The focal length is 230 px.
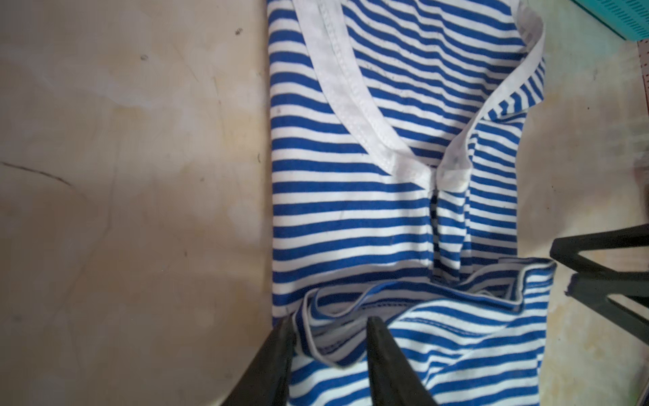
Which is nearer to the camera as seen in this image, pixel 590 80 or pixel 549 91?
pixel 549 91

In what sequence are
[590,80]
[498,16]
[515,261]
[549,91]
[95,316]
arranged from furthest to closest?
[590,80] → [549,91] → [498,16] → [515,261] → [95,316]

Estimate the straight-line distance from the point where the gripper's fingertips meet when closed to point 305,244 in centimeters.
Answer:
3.5

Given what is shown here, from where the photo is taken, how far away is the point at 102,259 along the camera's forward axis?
0.271 ft

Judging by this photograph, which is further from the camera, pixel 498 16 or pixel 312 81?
pixel 498 16

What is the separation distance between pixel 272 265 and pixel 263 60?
92mm

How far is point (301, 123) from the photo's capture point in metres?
0.109

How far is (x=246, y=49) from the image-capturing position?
10.7cm

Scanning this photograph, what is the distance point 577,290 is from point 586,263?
0.022m

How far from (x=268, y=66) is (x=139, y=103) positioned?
2.23 inches

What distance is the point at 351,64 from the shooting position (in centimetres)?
12.1

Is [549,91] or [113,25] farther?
[549,91]

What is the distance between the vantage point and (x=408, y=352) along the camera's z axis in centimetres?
11.2

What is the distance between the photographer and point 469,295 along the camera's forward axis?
0.114 meters

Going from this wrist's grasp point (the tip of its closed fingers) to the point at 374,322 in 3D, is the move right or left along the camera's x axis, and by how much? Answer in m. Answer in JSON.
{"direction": "right", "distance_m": 0.019}

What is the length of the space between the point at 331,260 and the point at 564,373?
0.283 metres

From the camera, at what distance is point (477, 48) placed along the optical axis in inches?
6.79

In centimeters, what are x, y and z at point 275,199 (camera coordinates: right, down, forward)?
(-2.3, -0.1, 10.6)

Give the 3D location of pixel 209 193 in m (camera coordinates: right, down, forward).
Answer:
(-0.050, -0.003, 0.098)

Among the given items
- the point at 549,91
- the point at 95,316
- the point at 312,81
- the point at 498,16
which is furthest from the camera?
the point at 549,91

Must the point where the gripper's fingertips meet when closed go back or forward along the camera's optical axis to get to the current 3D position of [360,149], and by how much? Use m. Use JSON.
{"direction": "forward", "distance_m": 0.027}

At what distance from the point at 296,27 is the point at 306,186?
71 mm

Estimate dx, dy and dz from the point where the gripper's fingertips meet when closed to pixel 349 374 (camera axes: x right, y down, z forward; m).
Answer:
(0.010, 0.019, 0.002)

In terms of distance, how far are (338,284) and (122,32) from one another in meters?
0.133

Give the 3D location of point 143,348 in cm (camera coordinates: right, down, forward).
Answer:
(-6.9, 5.3, 8.6)

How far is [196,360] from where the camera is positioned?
9.3 centimetres

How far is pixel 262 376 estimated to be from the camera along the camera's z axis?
0.210ft
